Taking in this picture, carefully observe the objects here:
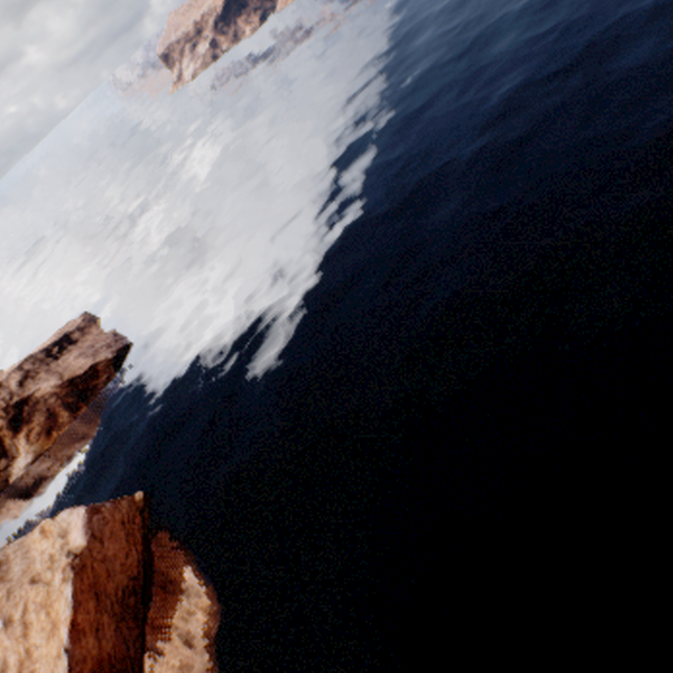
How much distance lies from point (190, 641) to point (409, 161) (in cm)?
4859

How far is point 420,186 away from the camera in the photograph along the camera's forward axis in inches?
2363

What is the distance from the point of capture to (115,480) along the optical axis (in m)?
56.6

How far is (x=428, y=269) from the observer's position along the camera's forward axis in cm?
5051

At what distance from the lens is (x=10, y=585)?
137 ft

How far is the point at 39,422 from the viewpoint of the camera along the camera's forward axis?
229ft

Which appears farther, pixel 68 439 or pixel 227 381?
pixel 68 439

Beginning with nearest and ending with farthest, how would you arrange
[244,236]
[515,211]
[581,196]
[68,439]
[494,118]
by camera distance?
[581,196] < [515,211] < [494,118] < [68,439] < [244,236]

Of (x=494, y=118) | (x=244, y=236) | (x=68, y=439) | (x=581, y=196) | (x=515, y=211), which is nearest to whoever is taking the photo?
(x=581, y=196)

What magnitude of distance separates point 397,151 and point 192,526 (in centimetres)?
4440

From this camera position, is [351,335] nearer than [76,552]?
No

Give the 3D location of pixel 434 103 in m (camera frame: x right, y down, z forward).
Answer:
(10.59, -26.34, 70.76)

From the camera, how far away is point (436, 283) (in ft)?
160

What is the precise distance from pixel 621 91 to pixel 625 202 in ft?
46.3

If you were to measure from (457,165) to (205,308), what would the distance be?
31237mm

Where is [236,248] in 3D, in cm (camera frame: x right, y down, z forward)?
(-1278, -1113, 7637)

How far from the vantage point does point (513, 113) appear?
59.2m

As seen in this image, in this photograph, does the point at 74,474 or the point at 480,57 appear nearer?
the point at 74,474

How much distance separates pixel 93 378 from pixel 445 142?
156 feet

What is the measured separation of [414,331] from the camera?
46.3m

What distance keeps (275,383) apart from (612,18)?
152ft

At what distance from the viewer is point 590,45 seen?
5916 centimetres

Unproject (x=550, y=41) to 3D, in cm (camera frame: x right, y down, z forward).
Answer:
(2105, -2974, 6430)
